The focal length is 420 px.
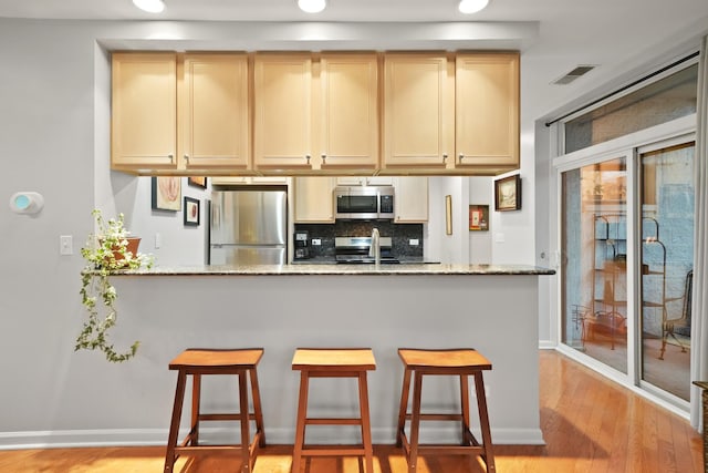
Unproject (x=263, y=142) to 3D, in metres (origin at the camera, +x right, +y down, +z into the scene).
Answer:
(-0.58, -0.60, 2.68)

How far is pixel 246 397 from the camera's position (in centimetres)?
208

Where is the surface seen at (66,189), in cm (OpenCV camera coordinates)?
(-172, -28, 252)

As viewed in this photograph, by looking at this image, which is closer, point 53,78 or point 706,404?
point 706,404

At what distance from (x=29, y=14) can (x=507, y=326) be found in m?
3.37

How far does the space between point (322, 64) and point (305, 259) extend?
310 centimetres

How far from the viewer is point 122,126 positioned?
2.64 metres

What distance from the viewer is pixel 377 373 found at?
251 cm

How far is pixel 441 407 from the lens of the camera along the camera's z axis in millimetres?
2518

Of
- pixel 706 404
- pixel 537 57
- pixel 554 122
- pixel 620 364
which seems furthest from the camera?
pixel 554 122

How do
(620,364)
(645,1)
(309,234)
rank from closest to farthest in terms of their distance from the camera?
1. (645,1)
2. (620,364)
3. (309,234)

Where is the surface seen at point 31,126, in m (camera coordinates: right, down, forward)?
(-1.92, -0.65, 2.50)

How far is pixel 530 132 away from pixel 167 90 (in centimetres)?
358

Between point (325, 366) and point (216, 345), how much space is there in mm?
845

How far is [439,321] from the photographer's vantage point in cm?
252

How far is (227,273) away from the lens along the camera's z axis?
245cm

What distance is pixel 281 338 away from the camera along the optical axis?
98.7 inches

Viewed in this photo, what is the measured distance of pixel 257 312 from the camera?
252cm

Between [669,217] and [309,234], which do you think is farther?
[309,234]

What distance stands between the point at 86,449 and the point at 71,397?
0.31 m

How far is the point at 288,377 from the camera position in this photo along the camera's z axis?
2.50 metres

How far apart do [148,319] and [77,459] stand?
826 mm

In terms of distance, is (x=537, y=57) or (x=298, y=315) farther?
(x=537, y=57)
